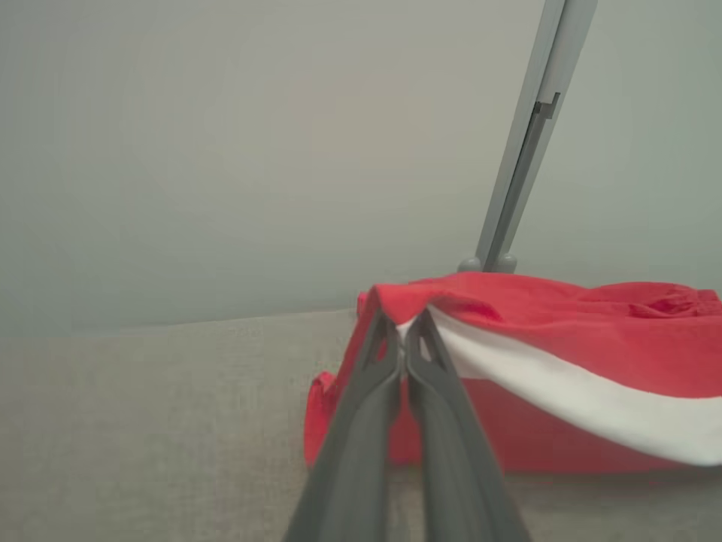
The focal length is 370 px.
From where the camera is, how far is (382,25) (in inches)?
15.99

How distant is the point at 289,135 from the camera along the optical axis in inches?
17.71

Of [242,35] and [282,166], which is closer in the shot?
[242,35]

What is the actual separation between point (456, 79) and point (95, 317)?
0.560 m

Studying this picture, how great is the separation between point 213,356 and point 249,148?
0.932 ft

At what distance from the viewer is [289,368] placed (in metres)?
0.238

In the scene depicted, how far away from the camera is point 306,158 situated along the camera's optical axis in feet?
1.535

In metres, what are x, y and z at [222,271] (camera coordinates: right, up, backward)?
(-0.185, -0.001, -0.528)

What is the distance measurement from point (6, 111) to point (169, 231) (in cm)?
18.1

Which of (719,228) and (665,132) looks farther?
(719,228)

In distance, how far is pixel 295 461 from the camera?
18.1 centimetres

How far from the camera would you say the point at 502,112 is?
1.594ft

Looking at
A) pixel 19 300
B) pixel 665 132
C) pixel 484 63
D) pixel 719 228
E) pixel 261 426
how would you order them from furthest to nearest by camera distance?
pixel 719 228 > pixel 665 132 > pixel 19 300 > pixel 484 63 > pixel 261 426

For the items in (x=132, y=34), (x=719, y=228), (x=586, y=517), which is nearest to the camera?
(x=586, y=517)

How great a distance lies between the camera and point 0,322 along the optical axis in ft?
1.642

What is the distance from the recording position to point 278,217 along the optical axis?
0.503m

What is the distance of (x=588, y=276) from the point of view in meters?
0.703

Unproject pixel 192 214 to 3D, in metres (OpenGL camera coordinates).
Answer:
(-0.202, 0.068, -0.479)

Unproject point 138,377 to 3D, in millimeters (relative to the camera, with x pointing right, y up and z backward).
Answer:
(-130, -63, -230)

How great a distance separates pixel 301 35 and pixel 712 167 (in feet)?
2.398

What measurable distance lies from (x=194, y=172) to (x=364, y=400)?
446 millimetres

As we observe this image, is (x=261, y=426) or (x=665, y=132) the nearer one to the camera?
(x=261, y=426)

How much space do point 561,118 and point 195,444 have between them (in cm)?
57.7
